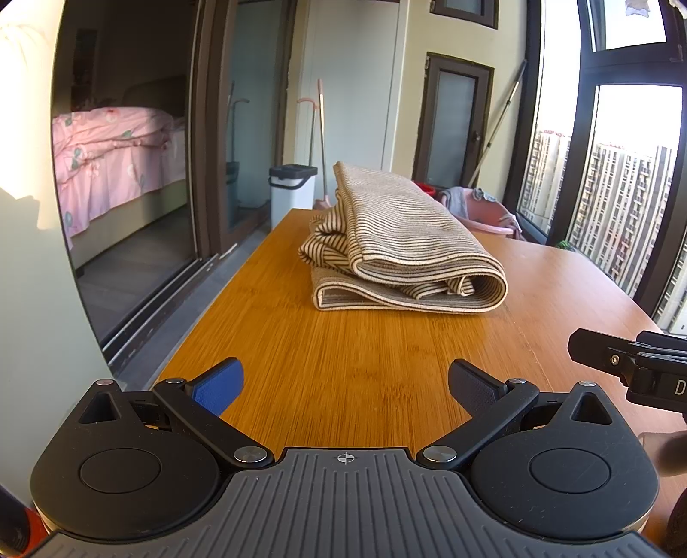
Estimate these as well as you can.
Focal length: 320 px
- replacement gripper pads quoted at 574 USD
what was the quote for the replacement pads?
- 574 USD
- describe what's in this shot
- An open gripper faces a wooden tabletop with a folded striped cloth item on it, with a bedroom behind a glass door on the left and tall buildings outside the windows on the right.
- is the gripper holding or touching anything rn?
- No, the jaws are open and not holding anything.
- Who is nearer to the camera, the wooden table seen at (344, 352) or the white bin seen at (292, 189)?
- The wooden table
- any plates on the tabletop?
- No, none
